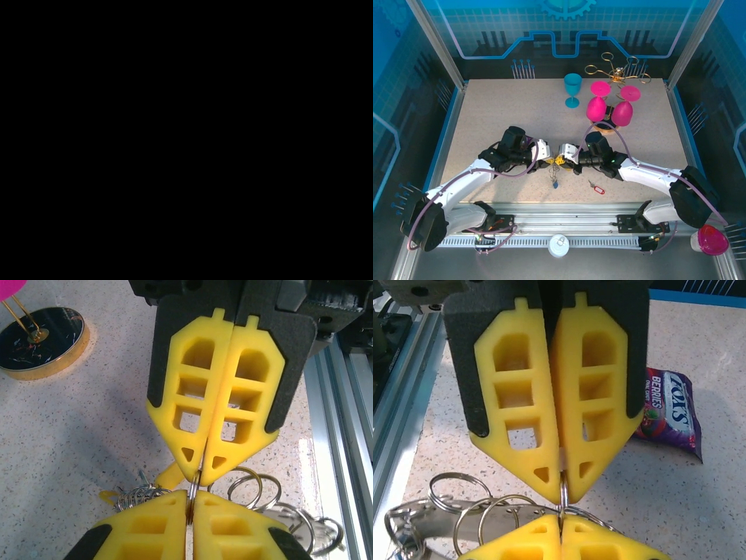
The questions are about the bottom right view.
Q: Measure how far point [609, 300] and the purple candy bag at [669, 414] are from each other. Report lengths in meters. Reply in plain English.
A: The purple candy bag at [669, 414] lies at a distance from point [609, 300] of about 0.259 m.
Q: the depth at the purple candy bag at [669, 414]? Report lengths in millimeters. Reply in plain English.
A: The camera is separated from the purple candy bag at [669, 414] by 313 mm.
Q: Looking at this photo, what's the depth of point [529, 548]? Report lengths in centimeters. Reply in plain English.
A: From the viewpoint of this photo, point [529, 548] is 7.1 cm away.
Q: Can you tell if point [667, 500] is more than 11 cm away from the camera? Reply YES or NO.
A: YES
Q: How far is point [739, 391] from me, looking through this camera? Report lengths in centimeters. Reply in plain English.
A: Point [739, 391] appears at a camera distance of 40.9 cm.
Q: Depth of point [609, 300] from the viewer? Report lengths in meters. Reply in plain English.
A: The camera is separated from point [609, 300] by 0.081 m.
